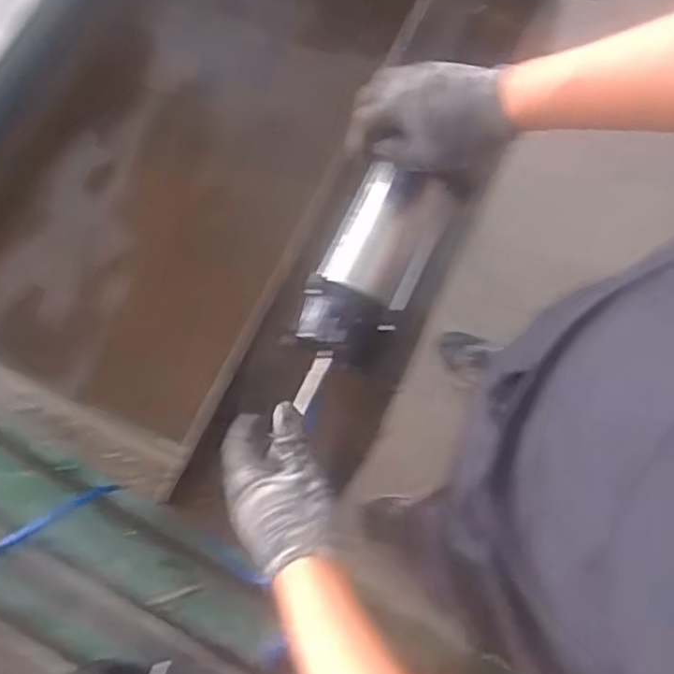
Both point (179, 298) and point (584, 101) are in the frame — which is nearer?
point (584, 101)

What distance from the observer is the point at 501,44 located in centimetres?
86.2

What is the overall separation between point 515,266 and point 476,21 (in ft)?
2.10

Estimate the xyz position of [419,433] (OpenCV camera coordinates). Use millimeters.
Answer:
(166, 189, 1372)

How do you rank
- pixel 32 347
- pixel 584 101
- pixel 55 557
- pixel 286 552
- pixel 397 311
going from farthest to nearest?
pixel 32 347 > pixel 55 557 > pixel 397 311 > pixel 286 552 > pixel 584 101

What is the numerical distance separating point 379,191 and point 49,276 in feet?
1.44

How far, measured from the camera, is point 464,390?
1429 mm

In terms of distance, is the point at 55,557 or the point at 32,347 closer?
the point at 55,557

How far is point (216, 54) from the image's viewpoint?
0.88 m

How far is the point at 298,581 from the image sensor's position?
49.3 centimetres

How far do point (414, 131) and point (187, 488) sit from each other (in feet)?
1.31

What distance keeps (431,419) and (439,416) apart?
0.02 m

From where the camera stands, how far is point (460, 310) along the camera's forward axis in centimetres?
143.0

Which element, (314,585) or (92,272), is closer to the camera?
(314,585)

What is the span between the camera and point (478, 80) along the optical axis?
20.35 inches

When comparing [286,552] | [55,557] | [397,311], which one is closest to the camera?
[286,552]

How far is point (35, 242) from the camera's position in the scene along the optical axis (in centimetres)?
81.8

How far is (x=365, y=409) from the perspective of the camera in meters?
0.76

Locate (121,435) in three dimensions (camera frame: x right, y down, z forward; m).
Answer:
(-0.218, 0.097, 0.694)

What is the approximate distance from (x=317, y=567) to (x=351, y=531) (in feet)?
2.77

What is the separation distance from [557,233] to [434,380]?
1.300 ft

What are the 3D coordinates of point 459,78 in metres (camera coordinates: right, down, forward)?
(0.100, -0.211, 0.526)

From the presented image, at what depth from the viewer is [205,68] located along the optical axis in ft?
2.94
